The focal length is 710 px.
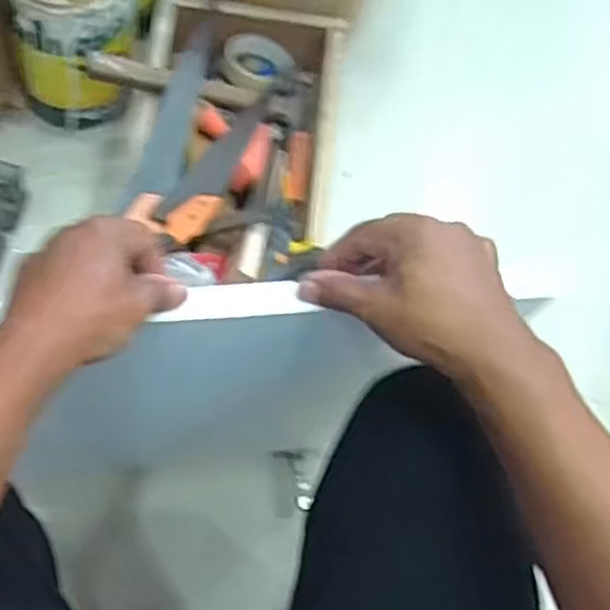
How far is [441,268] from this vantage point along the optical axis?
441 mm

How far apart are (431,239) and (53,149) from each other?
0.730 meters

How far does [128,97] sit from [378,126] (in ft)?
1.330

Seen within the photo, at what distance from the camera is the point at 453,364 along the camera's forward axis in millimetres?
425

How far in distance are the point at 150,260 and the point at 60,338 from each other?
0.373 feet

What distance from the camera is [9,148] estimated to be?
0.995 metres

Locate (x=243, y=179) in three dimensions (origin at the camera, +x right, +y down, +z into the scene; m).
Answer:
(-0.085, -0.146, 0.907)

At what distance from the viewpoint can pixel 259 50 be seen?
41.82 inches

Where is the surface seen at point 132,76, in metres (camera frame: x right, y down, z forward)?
(-0.221, -0.275, 0.906)

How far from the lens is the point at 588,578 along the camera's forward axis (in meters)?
0.374

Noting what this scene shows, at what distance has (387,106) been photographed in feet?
3.994

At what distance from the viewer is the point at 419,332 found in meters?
0.434

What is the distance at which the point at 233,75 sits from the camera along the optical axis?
103.8 centimetres

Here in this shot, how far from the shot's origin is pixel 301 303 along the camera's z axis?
0.492 m

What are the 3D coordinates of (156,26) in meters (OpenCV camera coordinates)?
(-0.208, -0.359, 0.989)
